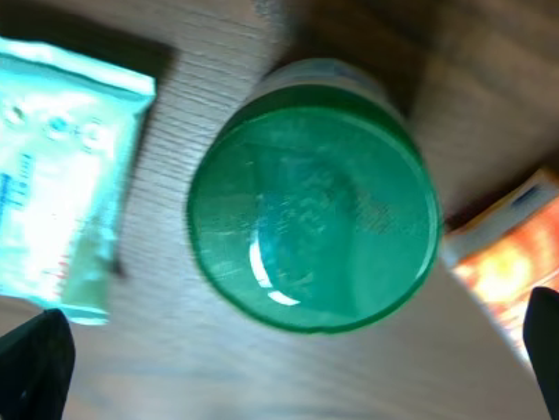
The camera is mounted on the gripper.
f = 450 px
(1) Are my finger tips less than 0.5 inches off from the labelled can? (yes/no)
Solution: No
